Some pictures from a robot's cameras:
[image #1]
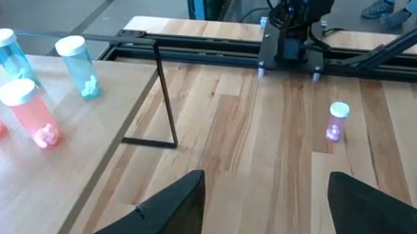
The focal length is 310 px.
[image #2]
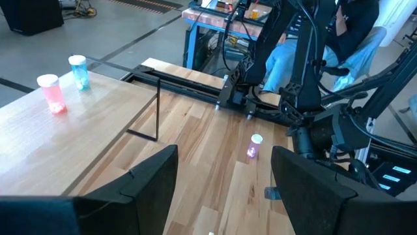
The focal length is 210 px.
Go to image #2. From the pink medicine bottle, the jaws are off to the right as seen in the photo.
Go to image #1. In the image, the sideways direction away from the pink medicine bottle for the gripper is left.
